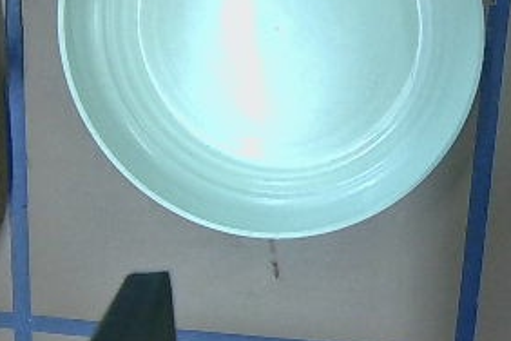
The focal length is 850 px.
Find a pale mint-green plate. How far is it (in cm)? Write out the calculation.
Position in the image: (272, 15)
Opposite edges: (58, 25), (482, 25)
Size in pixels = 482 - 58 = 424 px
Physical size ≈ 19.6 cm
Depth = focal length · physical size / size in pixels = 850 · 19.6 / 424 = 39.3 cm
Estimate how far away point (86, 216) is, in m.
0.443
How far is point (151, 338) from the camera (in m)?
0.129
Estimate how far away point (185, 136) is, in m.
0.419
